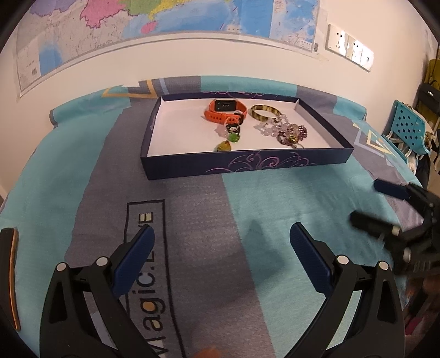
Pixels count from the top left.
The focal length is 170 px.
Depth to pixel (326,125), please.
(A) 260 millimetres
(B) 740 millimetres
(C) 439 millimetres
A
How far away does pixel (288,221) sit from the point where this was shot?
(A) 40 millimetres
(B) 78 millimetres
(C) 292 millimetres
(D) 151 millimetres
D
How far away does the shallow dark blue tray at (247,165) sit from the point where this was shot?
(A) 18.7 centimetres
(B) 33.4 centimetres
A
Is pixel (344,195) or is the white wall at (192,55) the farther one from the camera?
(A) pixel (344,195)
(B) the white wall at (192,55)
B
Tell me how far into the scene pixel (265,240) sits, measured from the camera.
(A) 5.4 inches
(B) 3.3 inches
A
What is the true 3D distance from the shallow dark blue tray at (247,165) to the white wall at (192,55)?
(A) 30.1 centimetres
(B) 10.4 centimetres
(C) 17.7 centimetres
A
